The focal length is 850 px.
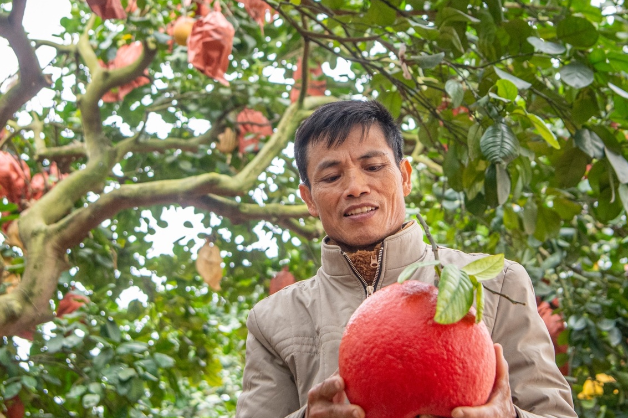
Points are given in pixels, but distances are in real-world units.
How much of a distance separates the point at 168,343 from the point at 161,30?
4.42 feet

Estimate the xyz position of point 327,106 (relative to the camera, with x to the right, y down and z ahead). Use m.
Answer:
(0.02, -0.16, 1.36)

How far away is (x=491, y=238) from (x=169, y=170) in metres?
1.66

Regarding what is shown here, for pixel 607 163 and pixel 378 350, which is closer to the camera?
pixel 378 350

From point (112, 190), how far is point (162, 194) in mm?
205

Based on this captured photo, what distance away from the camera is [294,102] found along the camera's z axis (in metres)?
3.69

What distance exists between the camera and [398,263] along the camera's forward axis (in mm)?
1288

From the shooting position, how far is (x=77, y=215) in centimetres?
296

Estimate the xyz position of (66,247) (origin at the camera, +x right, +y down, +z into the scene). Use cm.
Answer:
(-87, 14, 299)

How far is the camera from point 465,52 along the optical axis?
1889mm

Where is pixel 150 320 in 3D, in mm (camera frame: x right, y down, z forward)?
(-830, 564, 4321)

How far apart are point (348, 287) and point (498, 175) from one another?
1.21 feet

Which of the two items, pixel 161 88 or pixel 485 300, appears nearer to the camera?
pixel 485 300

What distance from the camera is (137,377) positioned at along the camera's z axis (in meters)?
2.81

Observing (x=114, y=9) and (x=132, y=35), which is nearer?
(x=114, y=9)

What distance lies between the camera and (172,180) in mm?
3366

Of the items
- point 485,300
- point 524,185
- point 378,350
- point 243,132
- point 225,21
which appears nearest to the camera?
point 378,350

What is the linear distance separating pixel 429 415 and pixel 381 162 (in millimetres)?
455

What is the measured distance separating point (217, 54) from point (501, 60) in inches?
53.1

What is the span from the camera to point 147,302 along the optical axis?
4259 mm

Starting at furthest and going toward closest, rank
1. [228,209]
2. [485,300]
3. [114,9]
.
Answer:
[228,209] > [114,9] > [485,300]

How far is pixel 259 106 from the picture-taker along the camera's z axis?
404 cm

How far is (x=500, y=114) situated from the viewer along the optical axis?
4.88ft
